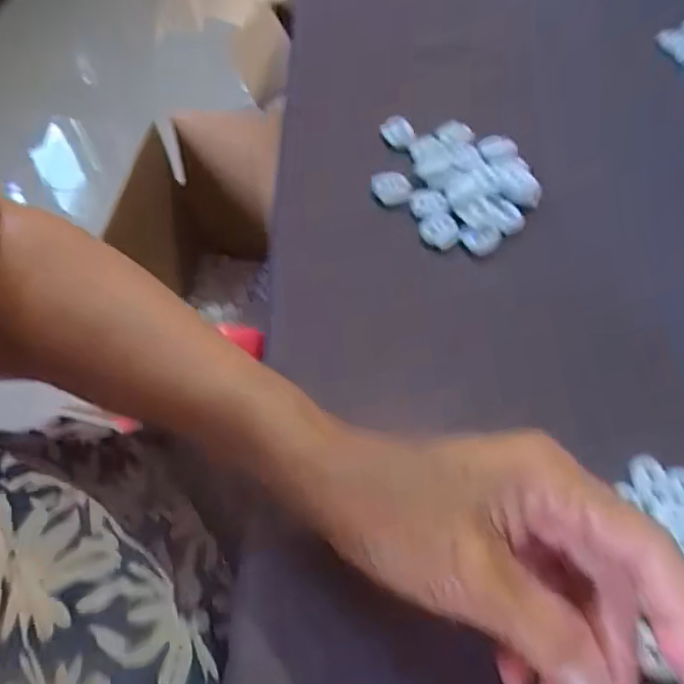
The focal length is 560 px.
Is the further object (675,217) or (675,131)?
(675,217)

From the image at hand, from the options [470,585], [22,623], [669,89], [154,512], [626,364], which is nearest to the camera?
[470,585]

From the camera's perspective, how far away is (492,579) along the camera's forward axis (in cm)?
18.0

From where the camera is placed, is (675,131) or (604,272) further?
(604,272)

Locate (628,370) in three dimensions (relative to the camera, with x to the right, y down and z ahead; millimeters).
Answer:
(320, 31, 635)

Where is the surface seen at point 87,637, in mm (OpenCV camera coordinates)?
(-101, 118, 227)

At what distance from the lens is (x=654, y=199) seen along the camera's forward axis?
1.745 ft

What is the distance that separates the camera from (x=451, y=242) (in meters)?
0.33

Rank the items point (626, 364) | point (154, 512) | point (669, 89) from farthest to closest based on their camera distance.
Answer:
point (626, 364)
point (669, 89)
point (154, 512)

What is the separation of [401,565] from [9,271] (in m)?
0.22

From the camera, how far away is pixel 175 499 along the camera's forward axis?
312 millimetres

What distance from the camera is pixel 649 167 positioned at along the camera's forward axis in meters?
0.51

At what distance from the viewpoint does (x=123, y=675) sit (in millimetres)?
225

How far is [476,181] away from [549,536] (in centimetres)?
21.7

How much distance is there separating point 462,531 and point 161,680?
0.471 ft

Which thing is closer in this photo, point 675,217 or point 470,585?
point 470,585

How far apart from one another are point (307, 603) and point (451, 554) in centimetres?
9.0

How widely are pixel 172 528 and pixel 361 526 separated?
15.0 centimetres

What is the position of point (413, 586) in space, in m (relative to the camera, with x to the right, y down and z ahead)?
(0.023, 0.080, 0.187)

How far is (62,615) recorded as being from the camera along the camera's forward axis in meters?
0.23

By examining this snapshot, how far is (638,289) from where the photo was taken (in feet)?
1.95

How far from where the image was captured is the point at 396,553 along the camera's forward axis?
7.47 inches

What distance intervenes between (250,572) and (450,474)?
0.372 feet
